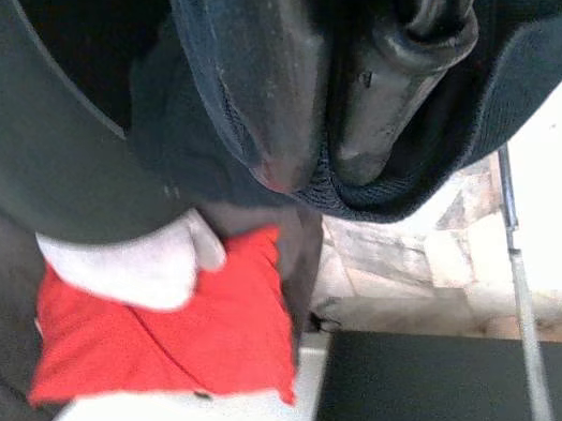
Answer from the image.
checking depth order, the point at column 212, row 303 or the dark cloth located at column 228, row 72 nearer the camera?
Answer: the dark cloth located at column 228, row 72
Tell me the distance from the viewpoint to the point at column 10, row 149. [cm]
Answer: around 33.4 cm
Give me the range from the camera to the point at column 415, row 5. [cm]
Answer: around 5.7 cm
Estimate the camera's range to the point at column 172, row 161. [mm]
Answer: around 345 mm
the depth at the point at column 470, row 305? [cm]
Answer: around 134.1 cm
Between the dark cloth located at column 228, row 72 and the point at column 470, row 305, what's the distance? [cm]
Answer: around 145.3 cm
